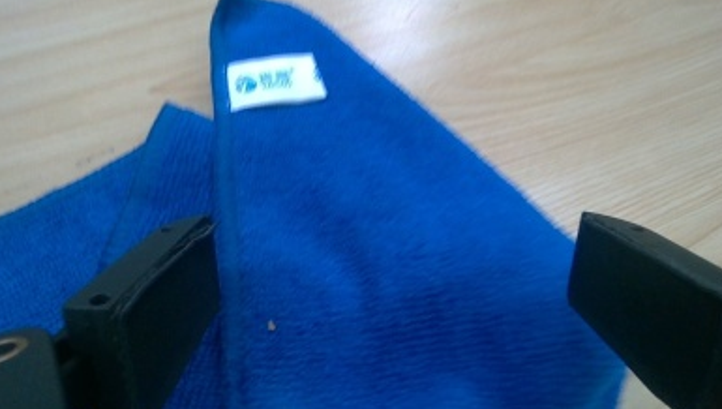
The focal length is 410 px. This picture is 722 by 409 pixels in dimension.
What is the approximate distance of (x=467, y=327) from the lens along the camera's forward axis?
4.06 inches

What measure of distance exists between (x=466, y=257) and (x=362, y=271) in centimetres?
3.0

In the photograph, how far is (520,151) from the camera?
0.167 metres

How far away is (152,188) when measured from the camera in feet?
0.434

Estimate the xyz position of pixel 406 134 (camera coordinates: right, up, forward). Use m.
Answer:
(0.017, 0.027, 0.158)

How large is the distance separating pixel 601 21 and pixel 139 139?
0.758 feet

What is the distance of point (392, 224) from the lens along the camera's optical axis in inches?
4.96

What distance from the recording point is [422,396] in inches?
3.77

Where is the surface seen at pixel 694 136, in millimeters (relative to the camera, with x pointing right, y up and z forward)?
(142, 29, 177)

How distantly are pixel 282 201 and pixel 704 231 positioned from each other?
15.3cm

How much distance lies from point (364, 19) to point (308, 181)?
109mm

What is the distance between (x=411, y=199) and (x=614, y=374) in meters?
0.071

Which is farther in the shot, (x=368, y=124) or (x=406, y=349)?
(x=368, y=124)

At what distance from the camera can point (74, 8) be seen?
0.645ft

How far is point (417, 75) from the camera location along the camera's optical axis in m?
0.185

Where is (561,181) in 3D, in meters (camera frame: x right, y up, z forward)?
(0.078, 0.009, 0.160)

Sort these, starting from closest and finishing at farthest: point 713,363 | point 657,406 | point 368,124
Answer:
point 713,363 → point 657,406 → point 368,124

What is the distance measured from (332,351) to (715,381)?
71mm

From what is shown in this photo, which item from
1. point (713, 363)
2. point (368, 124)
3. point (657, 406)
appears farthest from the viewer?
point (368, 124)

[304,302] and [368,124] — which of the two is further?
[368,124]

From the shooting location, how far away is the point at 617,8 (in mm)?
222

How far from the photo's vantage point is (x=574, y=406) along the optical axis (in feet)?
0.311

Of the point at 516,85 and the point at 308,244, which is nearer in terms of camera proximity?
the point at 308,244
